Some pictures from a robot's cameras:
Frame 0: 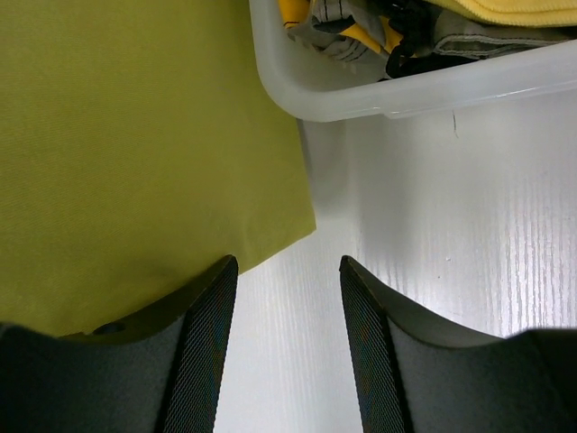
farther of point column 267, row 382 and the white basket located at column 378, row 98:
Point column 267, row 382
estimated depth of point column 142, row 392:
6.0 centimeters
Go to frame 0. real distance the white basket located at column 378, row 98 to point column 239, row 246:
9.3 centimeters
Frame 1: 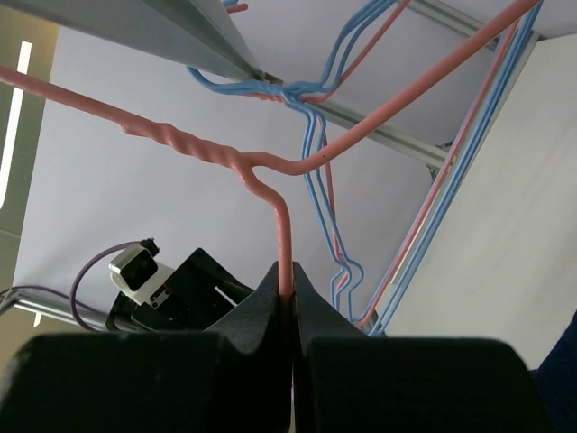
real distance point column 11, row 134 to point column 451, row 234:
102.4 centimeters
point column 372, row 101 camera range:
81.1 centimeters
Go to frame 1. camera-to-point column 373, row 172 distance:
87.2 centimeters
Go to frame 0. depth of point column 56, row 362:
4.1 centimeters
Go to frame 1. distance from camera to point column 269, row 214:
89.9 centimeters
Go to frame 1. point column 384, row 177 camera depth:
87.7 centimeters
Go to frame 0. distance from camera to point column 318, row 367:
29.8 centimeters
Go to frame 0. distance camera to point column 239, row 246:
17.3 centimeters
